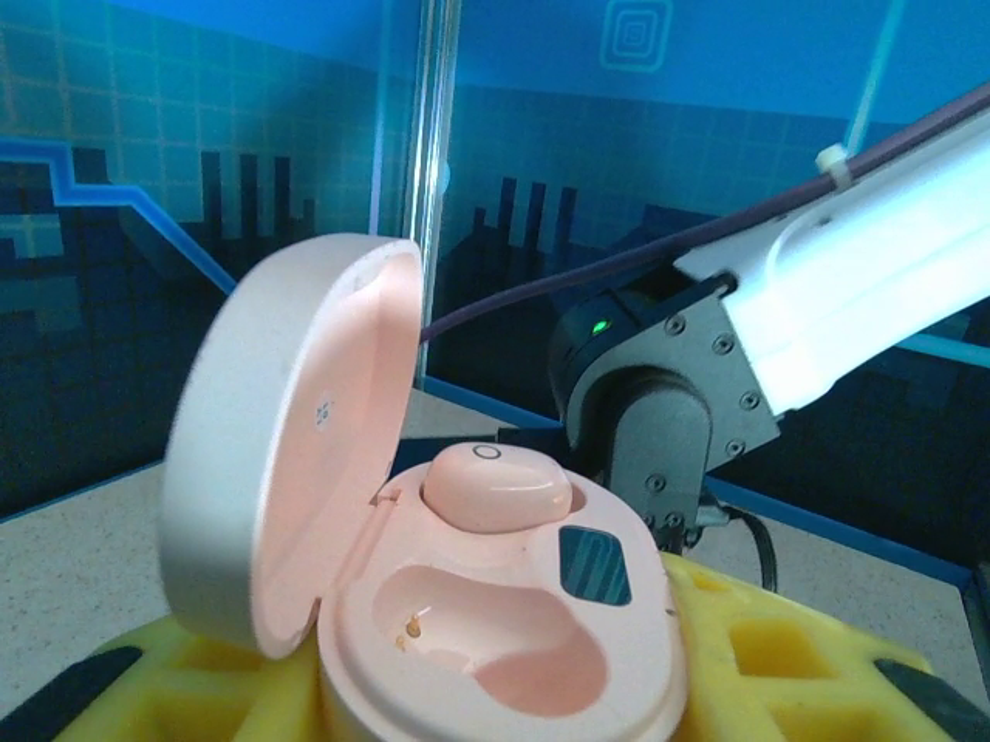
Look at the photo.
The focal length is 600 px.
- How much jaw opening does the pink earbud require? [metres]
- 0.020 m
